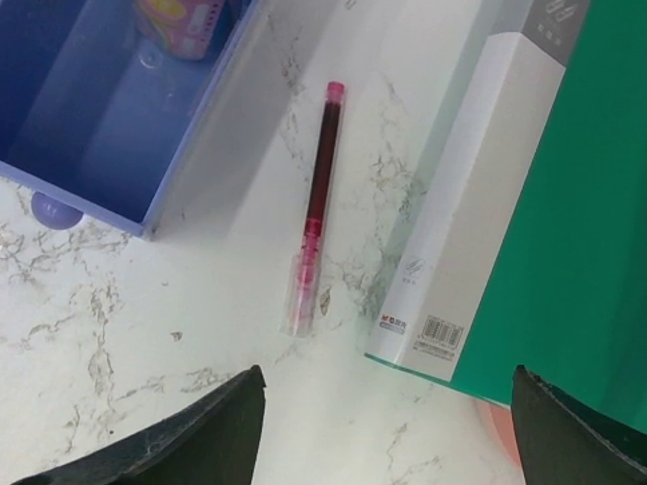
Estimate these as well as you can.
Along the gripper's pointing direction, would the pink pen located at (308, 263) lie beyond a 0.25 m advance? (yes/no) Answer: no
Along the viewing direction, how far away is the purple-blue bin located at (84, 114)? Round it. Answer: about 0.25 m
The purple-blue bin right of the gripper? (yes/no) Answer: no
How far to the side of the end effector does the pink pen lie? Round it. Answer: left 0.04 m
